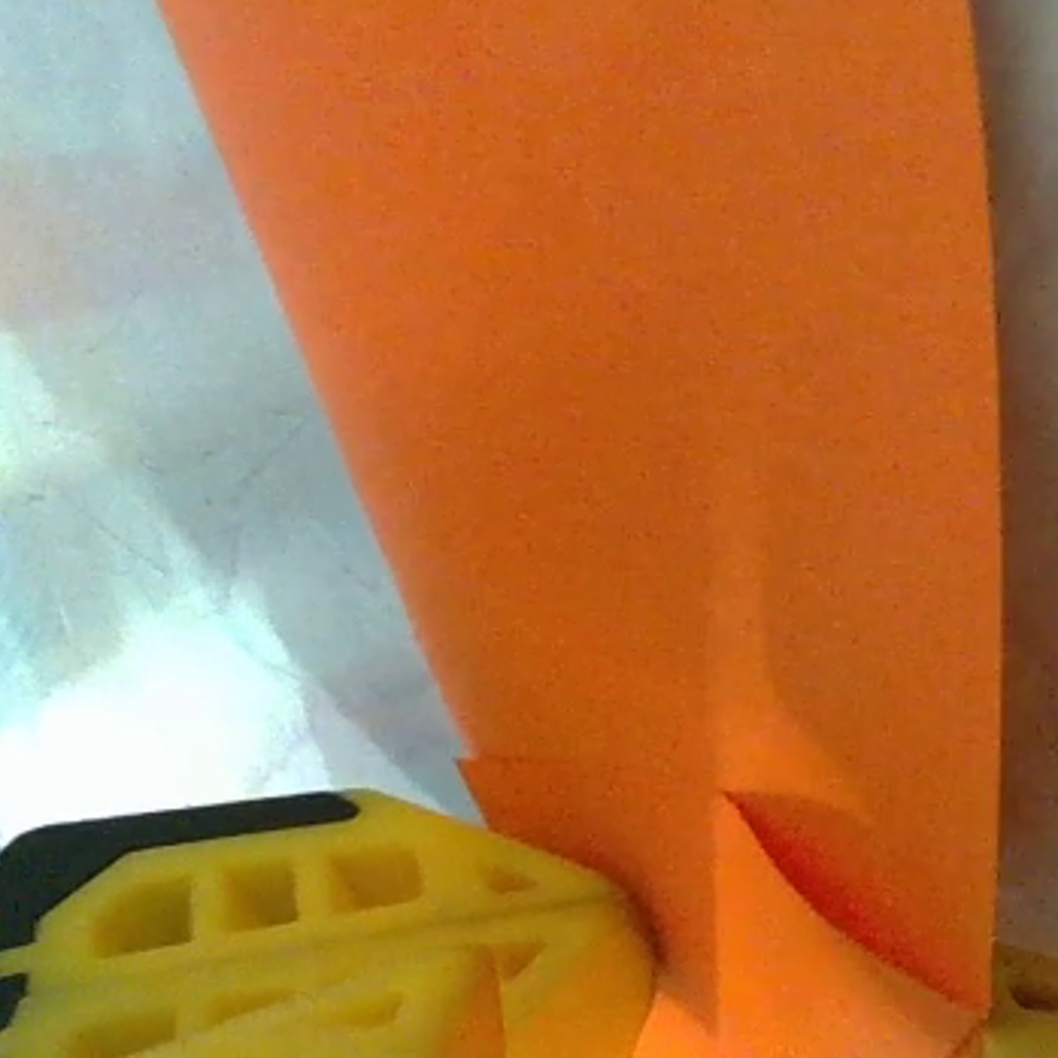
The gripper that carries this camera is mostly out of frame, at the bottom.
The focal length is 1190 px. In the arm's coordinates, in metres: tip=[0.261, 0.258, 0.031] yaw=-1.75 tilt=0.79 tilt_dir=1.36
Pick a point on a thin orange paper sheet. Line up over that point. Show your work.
Thin orange paper sheet: pixel (592, 116)
Where the gripper would land: (837, 903)
Gap right in the image ≈ -0.028 m
Gap up in the image ≈ 0.063 m
Image right, in the arm's axes = (cos(yaw), sin(yaw)) = (cos(-1.75), sin(-1.75)) = (-0.178, -0.984)
Image up, in the arm's axes = (-sin(yaw), cos(yaw)) = (0.984, -0.178)
Move = gap right · image right + gap up · image up = -0.028 · (-0.178, -0.984) + 0.063 · (0.984, -0.178) = (0.067, 0.016) m
Goal = tip + move = (0.261, 0.258) + (0.067, 0.016) = (0.328, 0.274) m
Length of the move = √(0.067² + 0.016²) = 0.069 m
Lined up already (within 0.02 m)? 0.069 ≥ 0.02, so no
